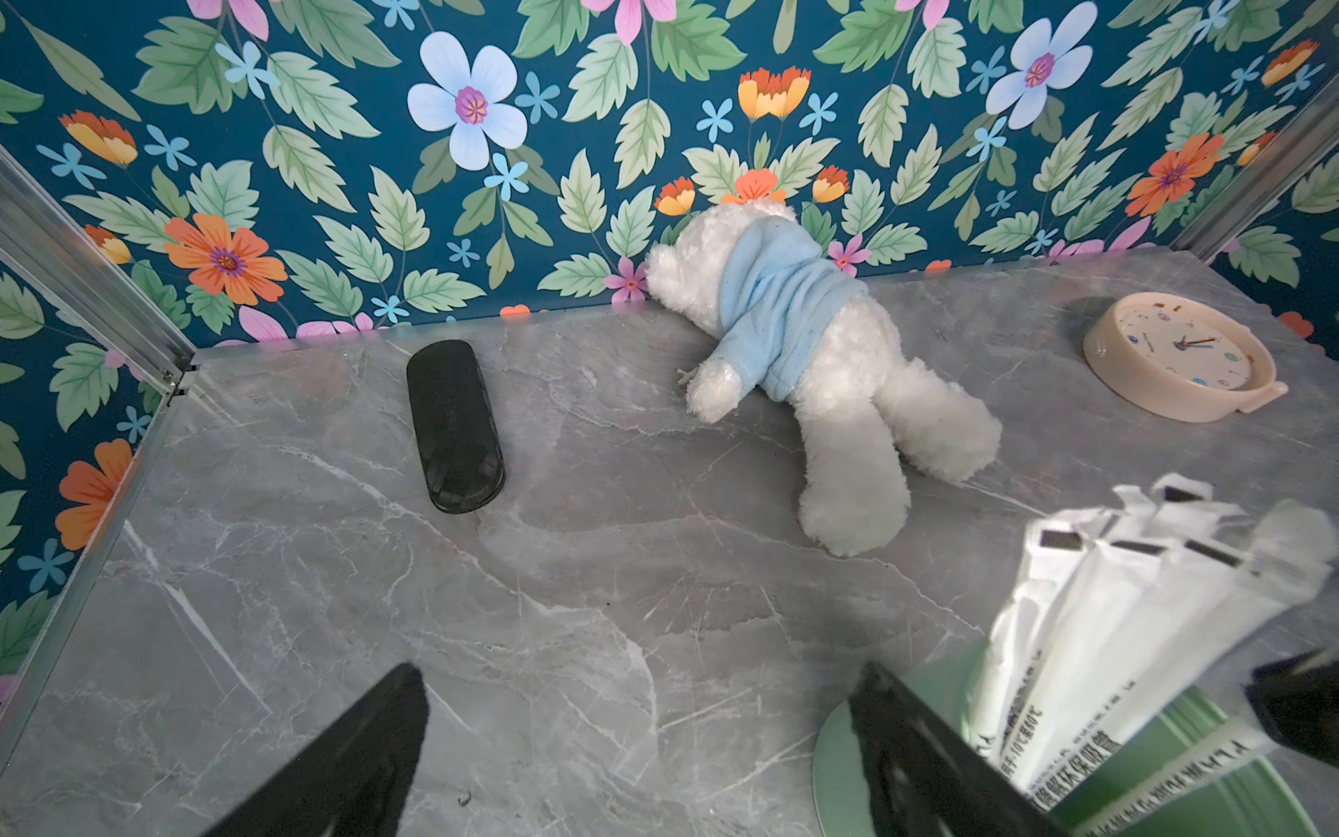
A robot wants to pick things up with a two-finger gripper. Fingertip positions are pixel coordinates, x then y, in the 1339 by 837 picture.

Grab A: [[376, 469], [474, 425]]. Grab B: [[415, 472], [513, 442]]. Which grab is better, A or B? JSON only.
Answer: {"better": "B", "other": "finger_hits_object"}

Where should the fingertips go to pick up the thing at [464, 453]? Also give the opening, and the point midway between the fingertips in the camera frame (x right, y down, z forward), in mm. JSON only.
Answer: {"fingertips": [[410, 446], [508, 415]], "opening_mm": 82, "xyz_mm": [-161, 8, 404]}

